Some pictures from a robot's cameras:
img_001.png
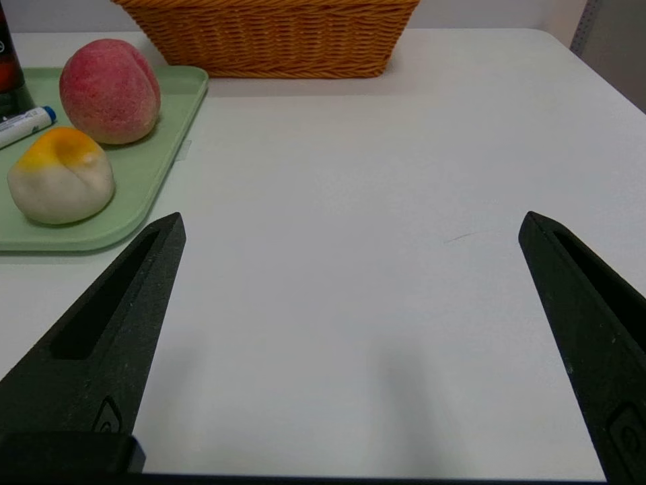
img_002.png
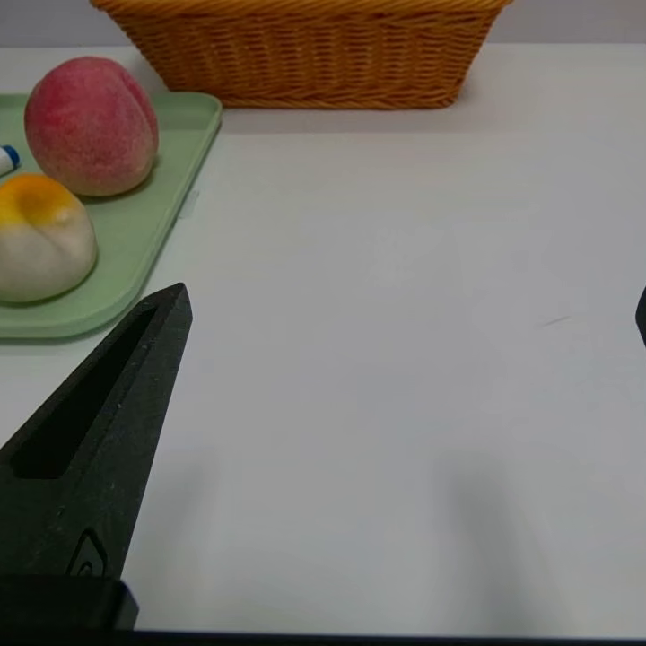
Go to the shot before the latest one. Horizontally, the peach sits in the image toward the left.
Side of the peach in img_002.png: left.
